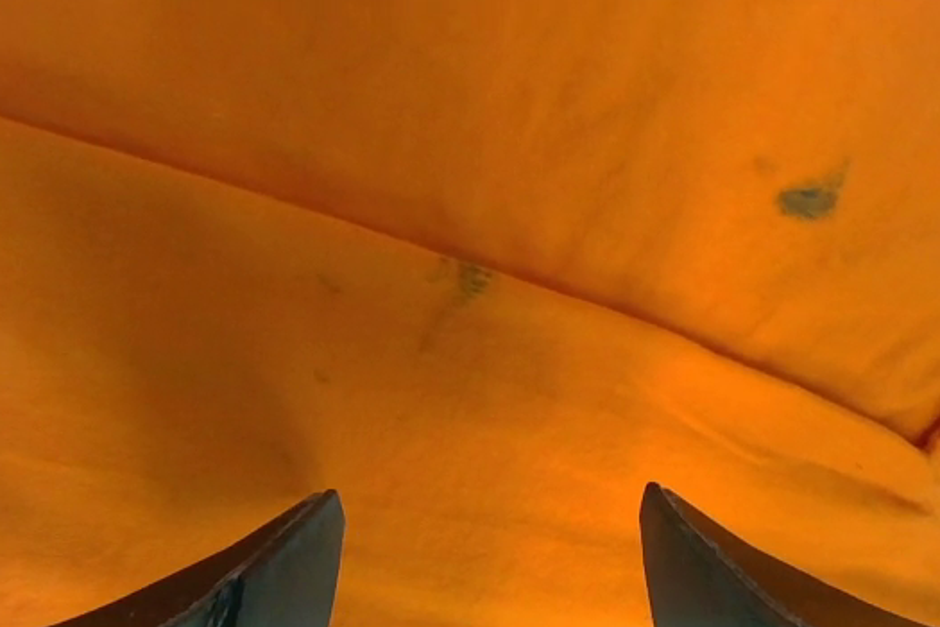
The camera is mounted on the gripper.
the orange cloth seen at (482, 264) approach depth from fingertips = 1.6 inches
